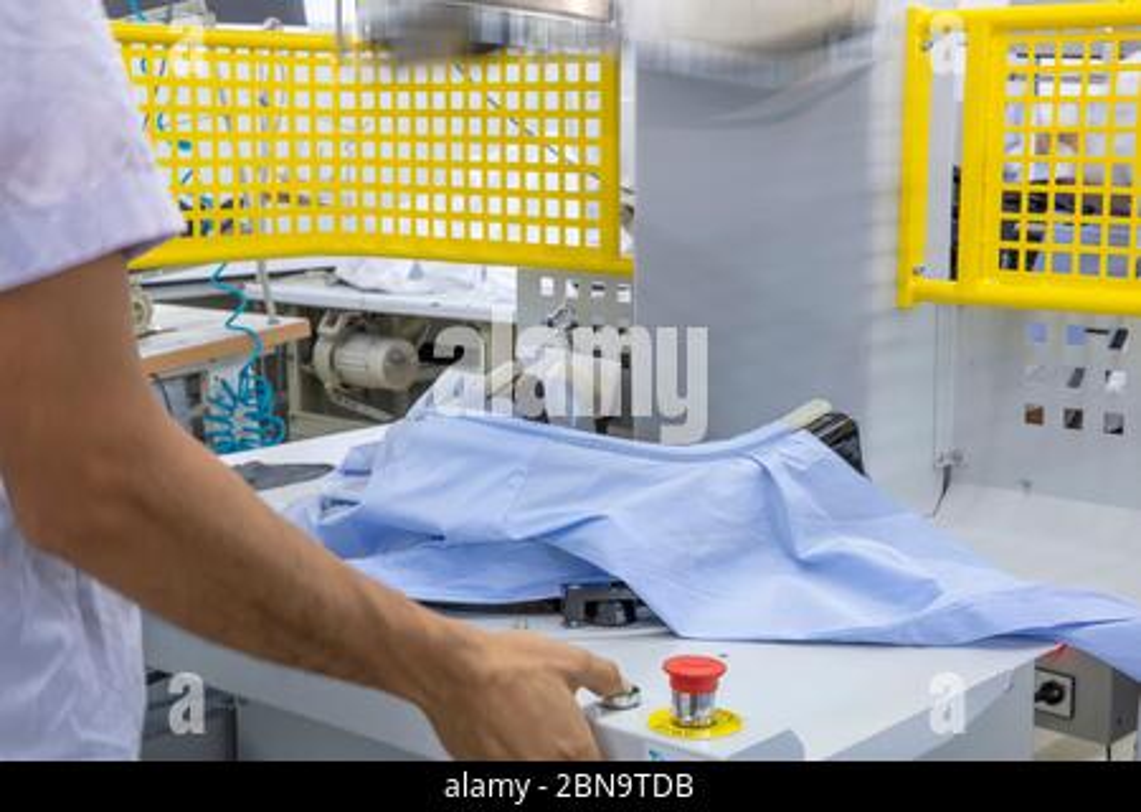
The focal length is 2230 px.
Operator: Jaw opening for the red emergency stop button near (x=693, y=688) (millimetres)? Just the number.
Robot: 42
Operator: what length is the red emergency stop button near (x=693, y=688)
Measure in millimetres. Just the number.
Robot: 62
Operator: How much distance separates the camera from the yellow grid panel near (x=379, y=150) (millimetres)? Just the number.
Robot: 3422
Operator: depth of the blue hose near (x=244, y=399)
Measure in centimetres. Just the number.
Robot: 462.1
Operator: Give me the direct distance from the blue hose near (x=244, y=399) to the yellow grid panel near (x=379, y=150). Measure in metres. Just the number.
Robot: 1.314
